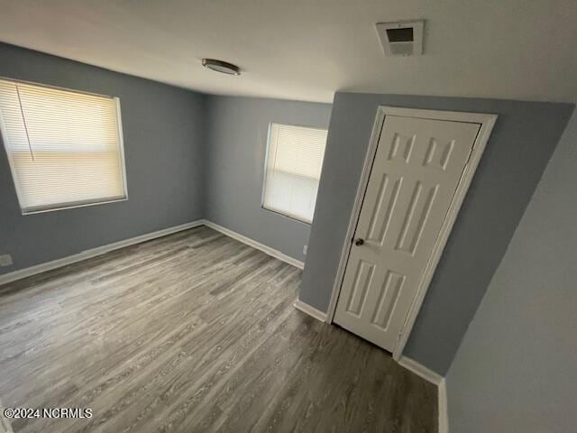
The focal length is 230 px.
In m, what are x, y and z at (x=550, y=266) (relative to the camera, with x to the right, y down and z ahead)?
(1.15, 0.22, 1.00)

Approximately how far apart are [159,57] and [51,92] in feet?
5.07

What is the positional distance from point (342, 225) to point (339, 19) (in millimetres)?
1559

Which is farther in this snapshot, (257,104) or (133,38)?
(257,104)

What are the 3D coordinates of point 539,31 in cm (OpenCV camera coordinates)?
(64, -47, 58)

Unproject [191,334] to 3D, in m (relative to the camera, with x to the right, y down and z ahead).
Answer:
(-0.85, 1.04, 2.00)

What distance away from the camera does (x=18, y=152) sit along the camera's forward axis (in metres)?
2.11

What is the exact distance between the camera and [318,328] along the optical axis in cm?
226

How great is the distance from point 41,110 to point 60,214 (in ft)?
3.44

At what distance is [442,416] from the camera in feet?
5.34

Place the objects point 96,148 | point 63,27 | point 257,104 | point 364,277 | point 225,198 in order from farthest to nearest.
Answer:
1. point 225,198
2. point 257,104
3. point 96,148
4. point 364,277
5. point 63,27

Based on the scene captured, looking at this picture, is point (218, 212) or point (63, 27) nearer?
point (63, 27)

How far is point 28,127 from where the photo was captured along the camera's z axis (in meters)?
2.11

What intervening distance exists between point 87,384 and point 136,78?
3038mm

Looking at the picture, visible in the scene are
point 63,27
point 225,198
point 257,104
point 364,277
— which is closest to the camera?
point 63,27

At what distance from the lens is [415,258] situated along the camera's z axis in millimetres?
1781

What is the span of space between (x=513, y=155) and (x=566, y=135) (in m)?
0.21

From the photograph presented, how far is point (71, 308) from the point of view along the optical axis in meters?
2.07

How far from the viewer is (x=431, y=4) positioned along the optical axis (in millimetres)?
540

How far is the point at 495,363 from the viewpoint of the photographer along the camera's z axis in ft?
3.81

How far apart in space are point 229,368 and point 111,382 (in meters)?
0.78

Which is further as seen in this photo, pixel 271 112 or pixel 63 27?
pixel 271 112

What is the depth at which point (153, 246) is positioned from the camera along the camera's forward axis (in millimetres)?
3277
